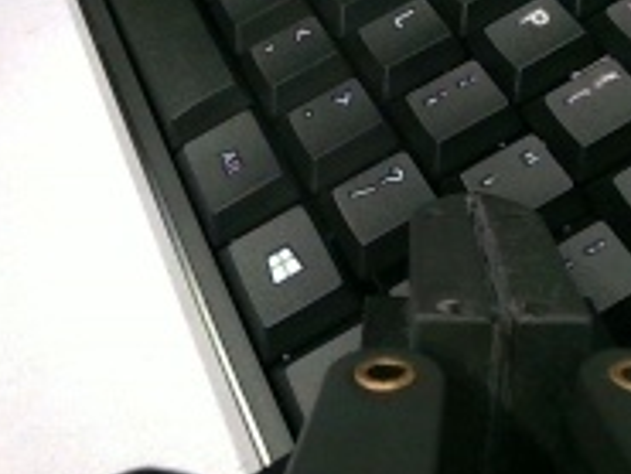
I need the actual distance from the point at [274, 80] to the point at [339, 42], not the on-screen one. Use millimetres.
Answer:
16 millimeters
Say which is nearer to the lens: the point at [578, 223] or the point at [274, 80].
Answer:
the point at [578, 223]
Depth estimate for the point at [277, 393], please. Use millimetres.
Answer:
118 millimeters
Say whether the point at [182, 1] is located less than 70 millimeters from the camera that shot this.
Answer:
no
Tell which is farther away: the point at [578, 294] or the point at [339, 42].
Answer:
the point at [339, 42]
